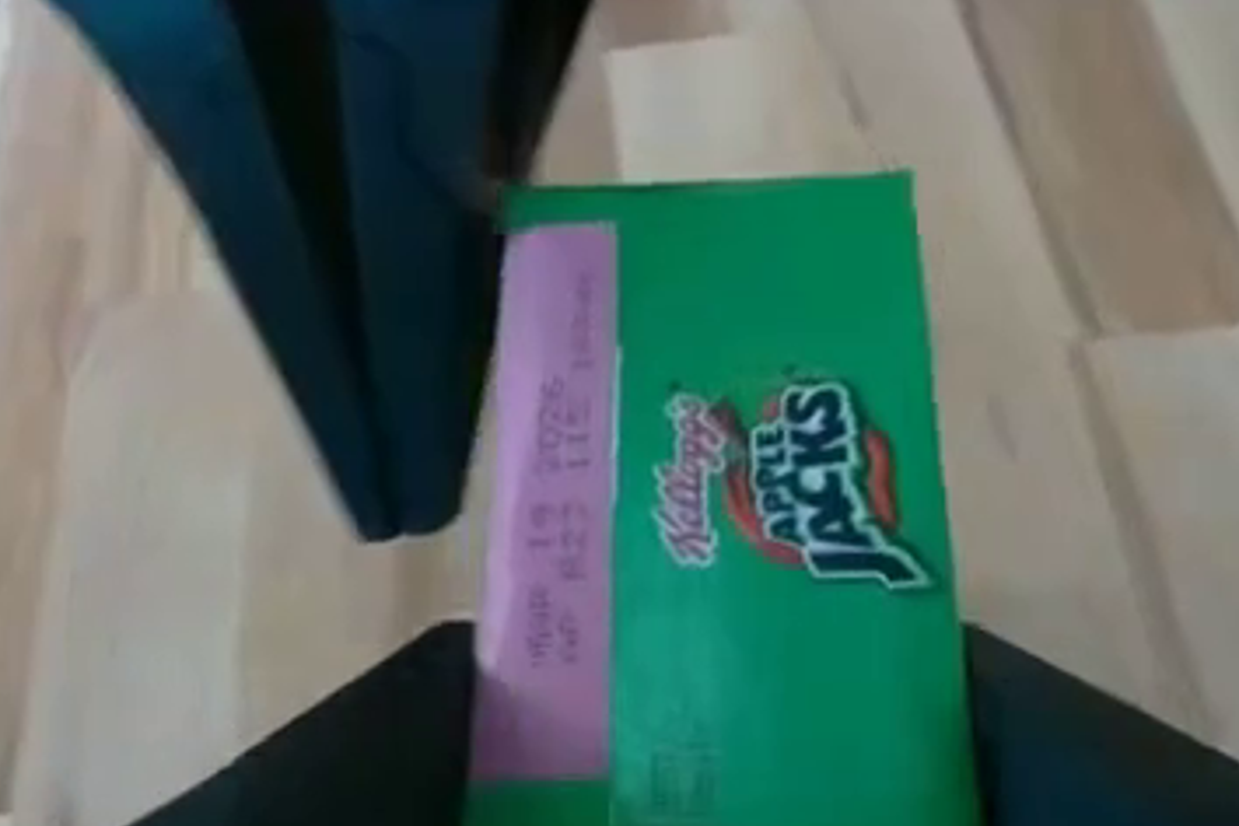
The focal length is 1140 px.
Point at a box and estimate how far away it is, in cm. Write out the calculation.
Position in the image: (722, 754)
Edges: (486, 583), (951, 564)
Apparent span = √((951 − 486)² + (583 − 564)²) = 465 px
Actual span ≈ 4.0 cm
Depth = focal length × actual span ÷ apparent span = 1140 × 4.0 ÷ 465 = 9.8 cm
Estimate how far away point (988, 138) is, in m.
0.26
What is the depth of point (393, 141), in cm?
11.0
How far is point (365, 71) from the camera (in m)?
0.11
